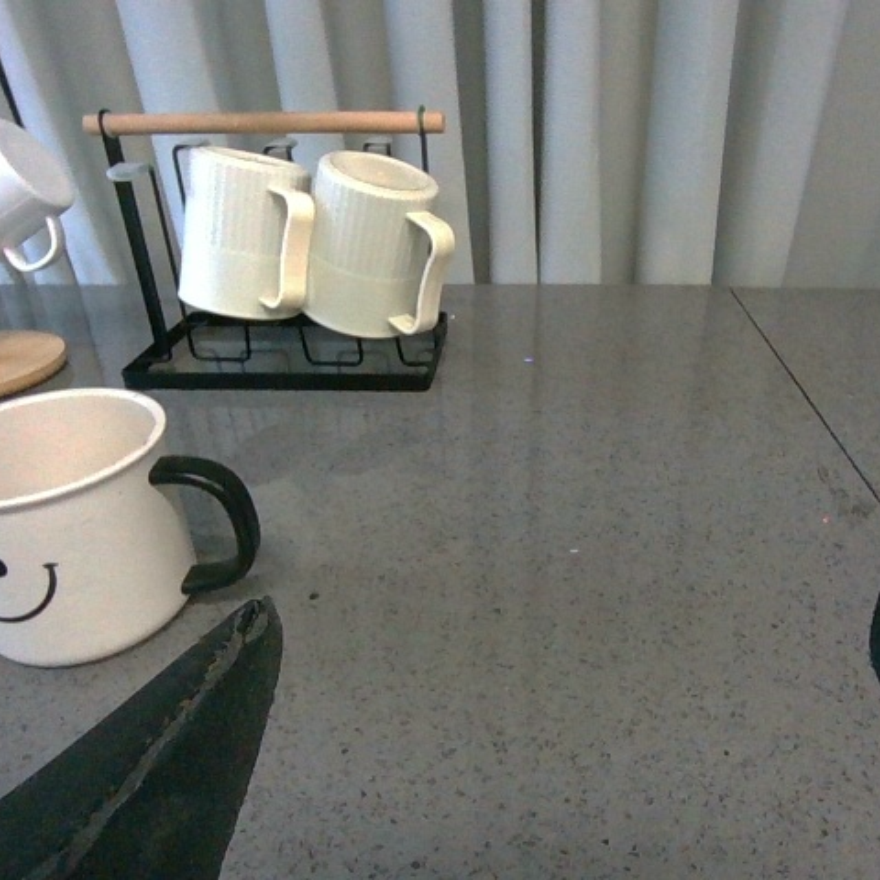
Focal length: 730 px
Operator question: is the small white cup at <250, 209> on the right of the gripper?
No.
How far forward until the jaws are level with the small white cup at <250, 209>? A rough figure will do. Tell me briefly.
Still 0.36 m.
